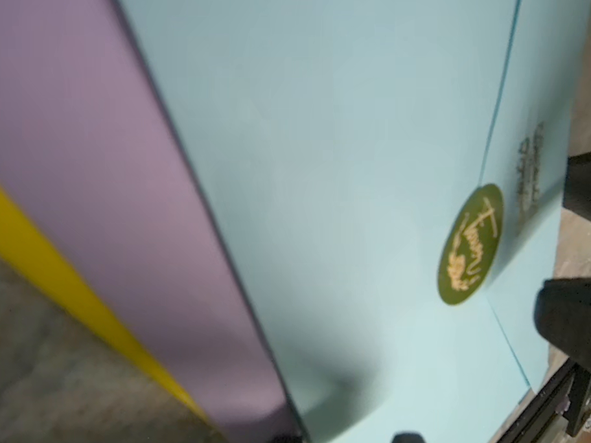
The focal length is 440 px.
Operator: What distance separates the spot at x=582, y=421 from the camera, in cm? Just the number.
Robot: 28
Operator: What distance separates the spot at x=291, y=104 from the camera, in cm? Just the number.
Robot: 6
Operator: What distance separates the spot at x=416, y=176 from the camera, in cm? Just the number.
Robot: 9
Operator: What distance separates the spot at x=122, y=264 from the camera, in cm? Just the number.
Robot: 6
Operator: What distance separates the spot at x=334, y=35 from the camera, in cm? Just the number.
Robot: 6
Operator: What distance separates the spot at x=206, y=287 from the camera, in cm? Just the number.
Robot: 7
